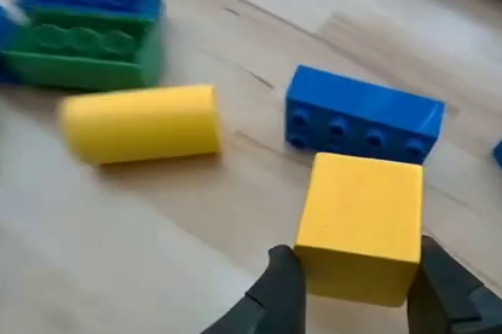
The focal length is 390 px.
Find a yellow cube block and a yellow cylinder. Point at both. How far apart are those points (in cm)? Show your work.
Yellow cube block: at (359, 219), depth ≈ 9.7 cm
Yellow cylinder: at (142, 121), depth ≈ 16.2 cm
Gap in the image plane ≈ 8.8 cm
Depth gap = 16.2 - 9.7 = 6.5 cm
Distance = √(gap in the image plane² + depth gap²) = √(8.8² + 6.5²) = 10.9 cm
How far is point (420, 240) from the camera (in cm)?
9.4
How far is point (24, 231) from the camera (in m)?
0.17
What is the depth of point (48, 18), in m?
0.19
